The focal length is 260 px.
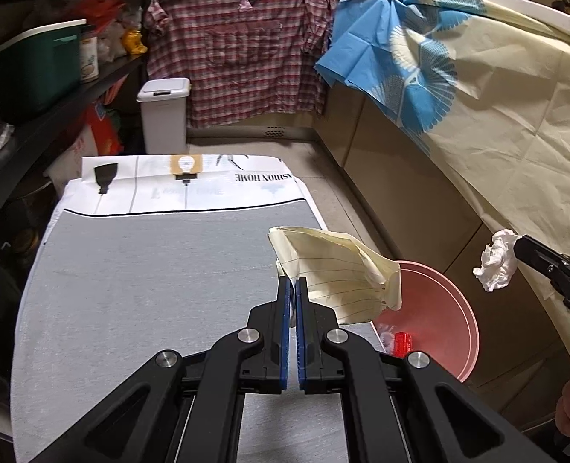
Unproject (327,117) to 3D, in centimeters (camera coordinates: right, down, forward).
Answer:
(18.9, -51.3, 109.2)

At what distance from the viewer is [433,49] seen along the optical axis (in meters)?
0.41

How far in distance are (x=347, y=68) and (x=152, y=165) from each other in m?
0.67

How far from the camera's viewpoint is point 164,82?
0.83 m

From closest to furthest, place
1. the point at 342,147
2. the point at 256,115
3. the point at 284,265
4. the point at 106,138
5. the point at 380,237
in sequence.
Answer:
the point at 284,265 → the point at 106,138 → the point at 380,237 → the point at 342,147 → the point at 256,115

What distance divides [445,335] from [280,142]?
1155 millimetres

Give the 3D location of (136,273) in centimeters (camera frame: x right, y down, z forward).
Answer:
(-19.4, 5.6, 30.2)

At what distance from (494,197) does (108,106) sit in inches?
44.78

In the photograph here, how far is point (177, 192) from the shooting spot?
0.42 metres

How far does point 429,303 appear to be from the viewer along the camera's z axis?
0.46 meters

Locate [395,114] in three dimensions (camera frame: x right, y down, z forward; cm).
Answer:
(29.2, -30.7, 60.0)

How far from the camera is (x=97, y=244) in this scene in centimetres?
31.4

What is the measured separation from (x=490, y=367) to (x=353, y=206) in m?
0.77

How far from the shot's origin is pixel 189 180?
0.44 meters

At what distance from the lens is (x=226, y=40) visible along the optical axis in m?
0.85

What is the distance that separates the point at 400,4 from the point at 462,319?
32.43 inches

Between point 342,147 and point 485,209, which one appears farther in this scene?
point 342,147

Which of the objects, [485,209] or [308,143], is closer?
[485,209]

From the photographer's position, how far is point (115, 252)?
31.5 cm

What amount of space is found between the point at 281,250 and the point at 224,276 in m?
0.22

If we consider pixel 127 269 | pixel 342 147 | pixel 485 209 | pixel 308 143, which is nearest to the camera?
pixel 127 269

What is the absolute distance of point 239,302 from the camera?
0.999 ft
